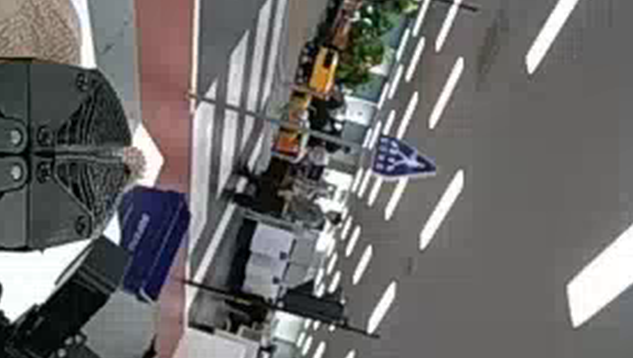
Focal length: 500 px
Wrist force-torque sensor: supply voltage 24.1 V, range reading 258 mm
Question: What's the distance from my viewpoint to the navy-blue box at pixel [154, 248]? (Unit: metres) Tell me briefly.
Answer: Roughly 2.46m from the viewpoint.

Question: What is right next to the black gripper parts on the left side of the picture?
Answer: A navy-blue box

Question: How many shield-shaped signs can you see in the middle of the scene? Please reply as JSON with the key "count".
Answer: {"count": 1}

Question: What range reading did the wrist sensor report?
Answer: The wrist sensor reported a range reading of 258 mm.

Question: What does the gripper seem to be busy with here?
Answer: Handling a dark blue box

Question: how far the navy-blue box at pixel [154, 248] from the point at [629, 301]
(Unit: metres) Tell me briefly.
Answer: Best guess: 2.25m.

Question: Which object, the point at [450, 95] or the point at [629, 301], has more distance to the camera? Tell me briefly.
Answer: It would be the point at [450, 95].

